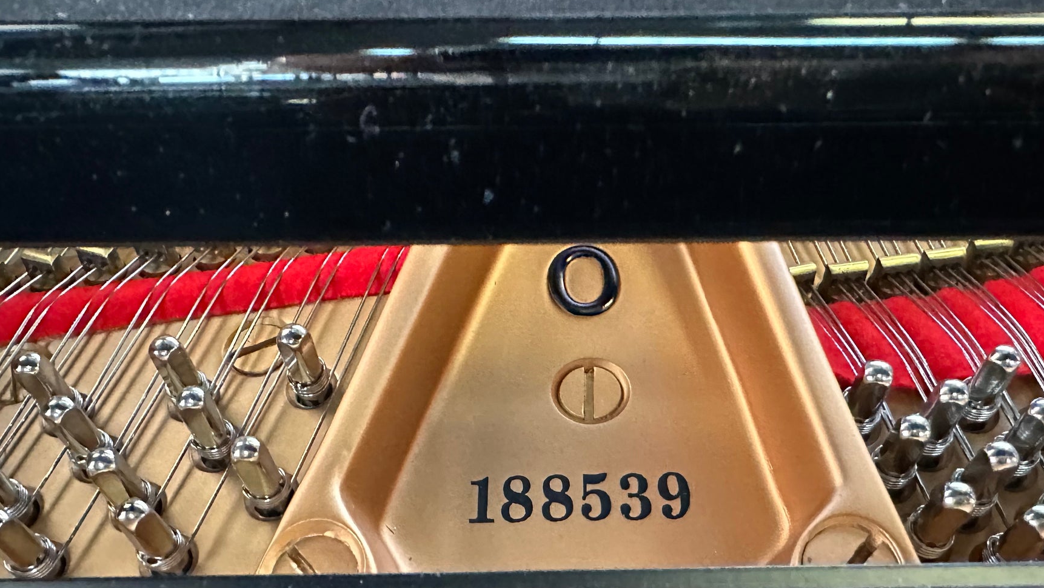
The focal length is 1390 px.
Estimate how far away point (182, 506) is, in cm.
27.8
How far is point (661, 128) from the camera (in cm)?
15.3
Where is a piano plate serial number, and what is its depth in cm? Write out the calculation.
Pixel: (588, 499)
Endpoints: (479, 502), (687, 496)
Size in pixels = √((687 - 479)² + (502 - 496)²) = 208 px
Real size ≈ 3.7 cm
Distance = focal length × real size / size in pixels = 1390 × 3.7 / 208 = 24.7 cm
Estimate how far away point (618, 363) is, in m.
0.261
